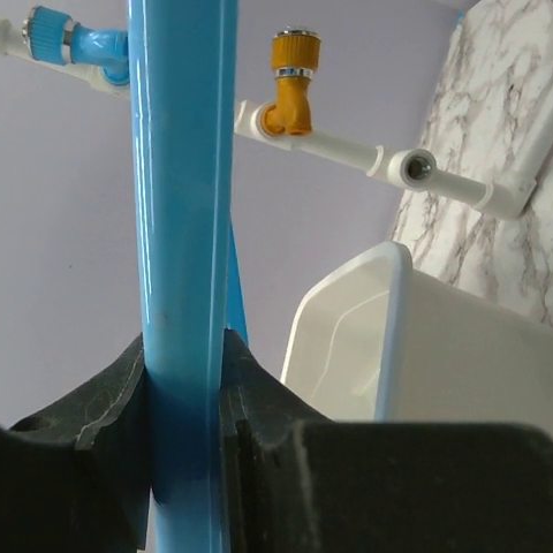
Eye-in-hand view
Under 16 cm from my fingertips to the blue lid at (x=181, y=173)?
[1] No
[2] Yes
[2] Yes
